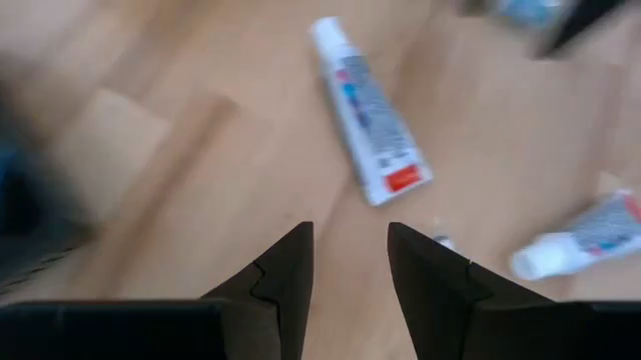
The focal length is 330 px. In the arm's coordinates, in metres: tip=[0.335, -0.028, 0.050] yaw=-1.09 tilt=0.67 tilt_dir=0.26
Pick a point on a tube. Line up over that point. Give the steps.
Tube: at (366, 124)
Where the gripper would land: (324, 254)
Gap right in the picture ≈ 0.019 m
Gap up in the picture ≈ 0.064 m
Picture right, in the arm's axes = (cos(yaw), sin(yaw)) = (cos(-1.09), sin(-1.09)) = (0.462, -0.887)
Picture up, in the arm's axes = (-sin(yaw), cos(yaw)) = (0.887, 0.462)
Move = gap right × picture right + gap up × picture up = 0.019 × (0.462, -0.887) + 0.064 × (0.887, 0.462) = (0.066, 0.013) m
New position = tip + move = (0.335, -0.028) + (0.066, 0.013) = (0.401, -0.015) m
Distance to move = √(0.066² + 0.013²) = 0.067 m
Lined up already (within 0.02 m)? 0.067 ≥ 0.02, so no
